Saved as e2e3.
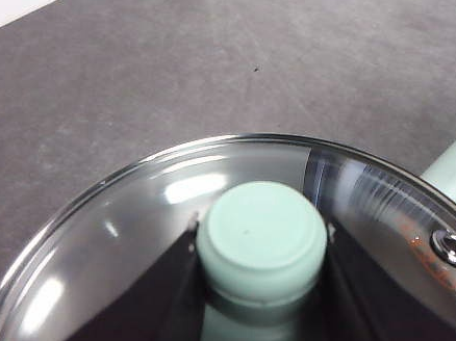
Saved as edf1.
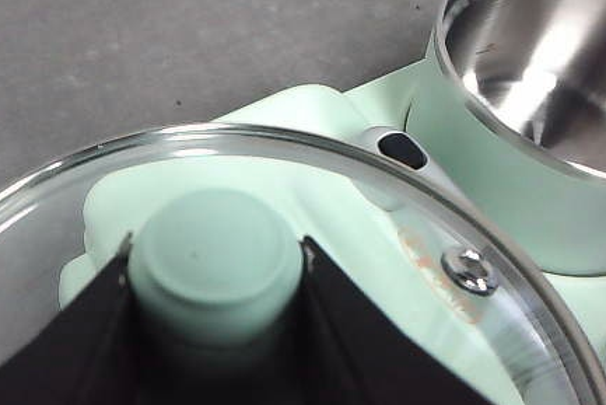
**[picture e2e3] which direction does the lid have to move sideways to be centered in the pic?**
Right.

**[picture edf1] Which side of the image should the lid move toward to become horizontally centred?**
Left.

